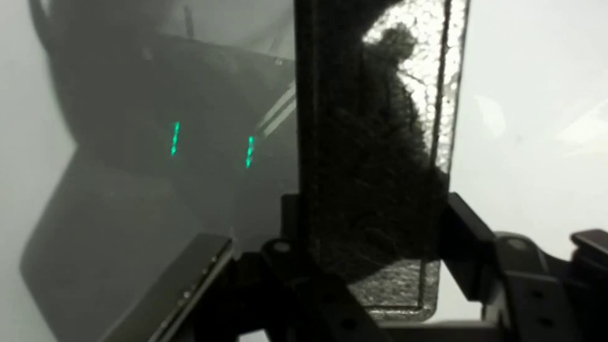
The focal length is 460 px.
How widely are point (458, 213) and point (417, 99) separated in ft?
0.131

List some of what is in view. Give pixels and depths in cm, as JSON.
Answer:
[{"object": "black rectangular eraser", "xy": [375, 137], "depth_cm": 14.2}]

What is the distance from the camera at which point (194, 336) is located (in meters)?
0.100

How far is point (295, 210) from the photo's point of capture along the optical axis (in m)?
0.146

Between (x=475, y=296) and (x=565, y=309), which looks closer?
(x=565, y=309)

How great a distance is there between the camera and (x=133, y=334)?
0.088 metres

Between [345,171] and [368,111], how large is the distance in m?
0.020

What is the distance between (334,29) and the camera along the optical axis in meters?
0.131

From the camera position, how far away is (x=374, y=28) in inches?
5.15

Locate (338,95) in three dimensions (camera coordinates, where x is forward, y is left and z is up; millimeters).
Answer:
(137, -10, 23)

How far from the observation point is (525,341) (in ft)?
0.269

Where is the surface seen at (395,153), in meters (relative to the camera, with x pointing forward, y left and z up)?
(0.143, -0.028, 0.005)

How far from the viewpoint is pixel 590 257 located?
4.65 inches

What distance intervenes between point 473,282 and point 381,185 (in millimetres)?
39

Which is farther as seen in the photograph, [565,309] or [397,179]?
[397,179]

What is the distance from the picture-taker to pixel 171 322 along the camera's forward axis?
0.092 m

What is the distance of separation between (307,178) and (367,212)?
23 millimetres
